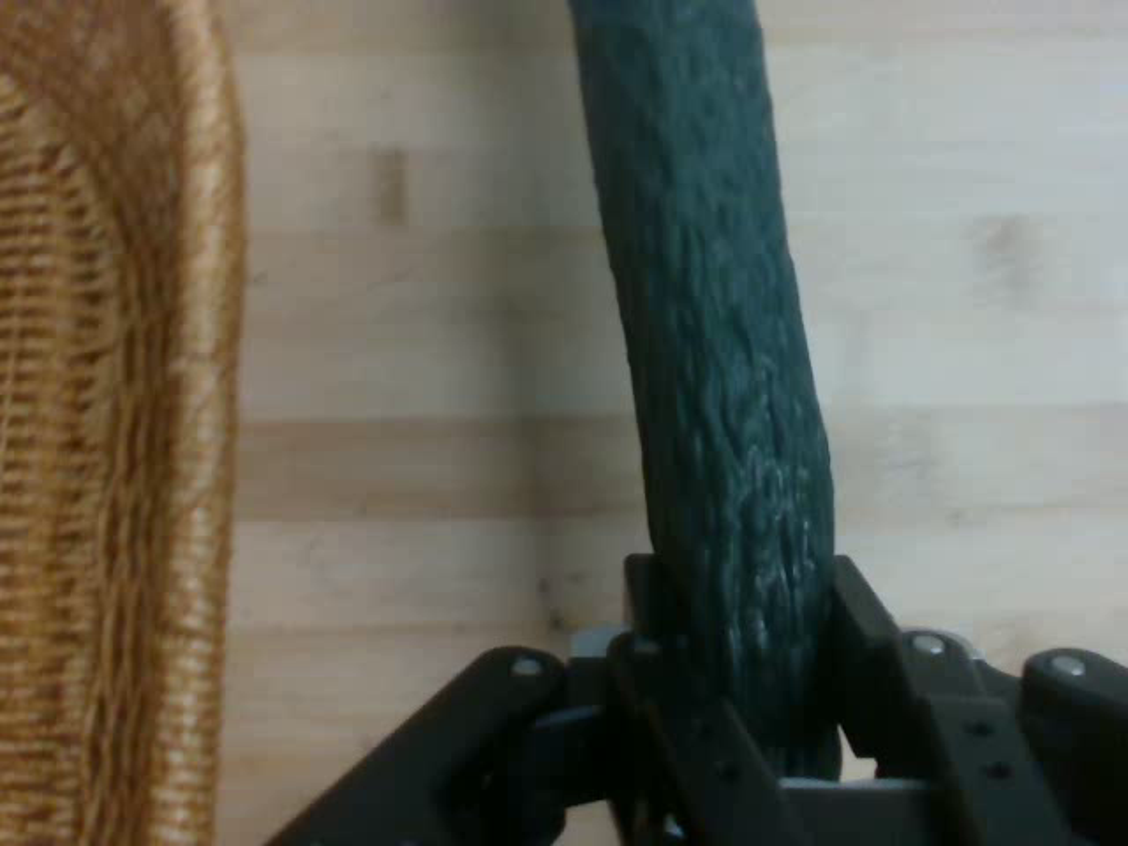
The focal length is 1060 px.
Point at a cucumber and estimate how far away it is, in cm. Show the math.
Pixel: (714, 335)
Edge pixels: (635, 398), (811, 371)
Size in pixels = √((811 - 635)² + (398 - 371)²) = 178 px
Physical size ≈ 2.6 cm
Depth = focal length × physical size / size in pixels = 1060 × 2.6 / 178 = 15.5 cm
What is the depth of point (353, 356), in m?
0.258
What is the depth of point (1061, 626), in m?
0.247
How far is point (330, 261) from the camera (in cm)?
26.3
